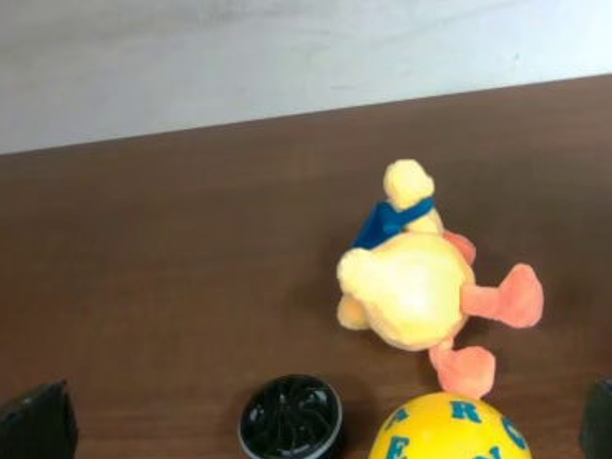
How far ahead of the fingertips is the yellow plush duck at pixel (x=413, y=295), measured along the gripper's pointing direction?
Approx. 168 mm.
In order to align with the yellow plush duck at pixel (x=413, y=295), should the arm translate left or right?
Right.
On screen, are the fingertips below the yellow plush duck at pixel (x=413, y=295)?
Yes.
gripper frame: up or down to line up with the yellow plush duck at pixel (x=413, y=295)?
Down.
